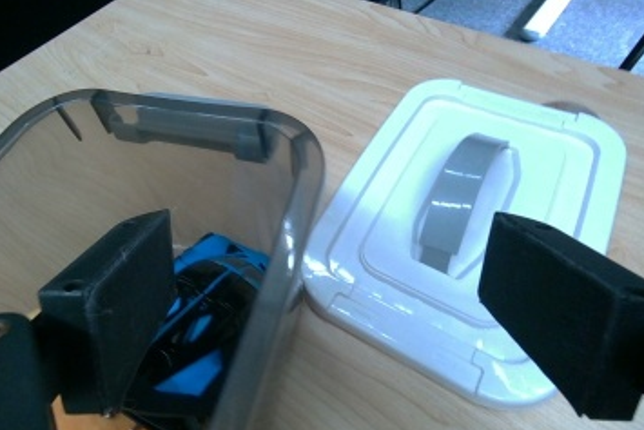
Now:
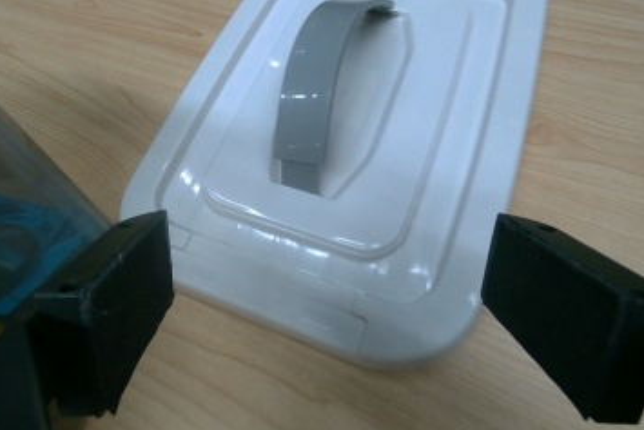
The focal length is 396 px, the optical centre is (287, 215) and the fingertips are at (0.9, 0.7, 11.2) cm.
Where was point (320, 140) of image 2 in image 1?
[458, 237]
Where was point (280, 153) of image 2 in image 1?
[424, 240]
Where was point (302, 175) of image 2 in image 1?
[437, 258]
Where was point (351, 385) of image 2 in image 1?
[465, 415]
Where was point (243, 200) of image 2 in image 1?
[391, 268]
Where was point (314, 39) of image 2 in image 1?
[461, 164]
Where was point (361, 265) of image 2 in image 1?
[479, 330]
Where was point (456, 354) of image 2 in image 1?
[545, 408]
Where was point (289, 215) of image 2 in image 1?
[424, 285]
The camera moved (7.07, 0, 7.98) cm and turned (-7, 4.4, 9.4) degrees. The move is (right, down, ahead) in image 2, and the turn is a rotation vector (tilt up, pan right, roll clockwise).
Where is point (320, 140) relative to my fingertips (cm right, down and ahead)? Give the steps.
Same point in image 1: (458, 237)
Lens distortion: small
Without the rotation = (458, 237) rotated by (7, -4.4, -9.4) degrees = (421, 164)
Disparity in x = 421 - 320 = 101 px
Pixels from centre = 421 - 287 = 134 px
Depth = (focal length * move right - pixels from centre * move ahead) / disparity = (396 * 7.07 - 134 * 7.98) / 101 = (2799.72 - 1069.32) / 101 = 1730.4 / 101 = 17.1 cm
Right of the camera = (x - centre x) * depth / focal length = (320 - 287) * 17.1 / 396 = 1.4 cm
Down from the camera = (y - centre y) * depth / focal length = (140 - 215) * 17.1 / 396 = -3.2 cm
Offset = (right, down, depth) - fingertips = (1.4, -3.2, 17.1) - (0.9, 0.7, 11.2) = (0.5, -3.9, 5.9) cm
Is that point where the fingertips would close? no
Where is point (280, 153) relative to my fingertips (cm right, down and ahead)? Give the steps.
Same point in image 1: (424, 240)
Lens distortion: small
Without the rotation = (424, 240) rotated by (7, -4.4, -9.4) degrees = (389, 172)
Disparity in x = 389 - 280 = 109 px
Pixels from centre = 389 - 287 = 102 px
Depth = (focal length * move right - pixels from centre * move ahead) / disparity = (396 * 7.07 - 102 * 7.98) / 109 = (2799.72 - 813.96) / 109 = 1985.76 / 109 = 18.2 cm
Right of the camera = (x - centre x) * depth / focal length = (280 - 287) * 18.2 / 396 = -0.3 cm
Down from the camera = (y - centre y) * depth / focal length = (153 - 215) * 18.2 / 396 = -2.8 cm
Offset = (right, down, depth) - fingertips = (-0.3, -2.8, 18.2) - (0.9, 0.7, 11.2) = (-1.2, -3.5, 7.0) cm
Is that point where the fingertips would close? no
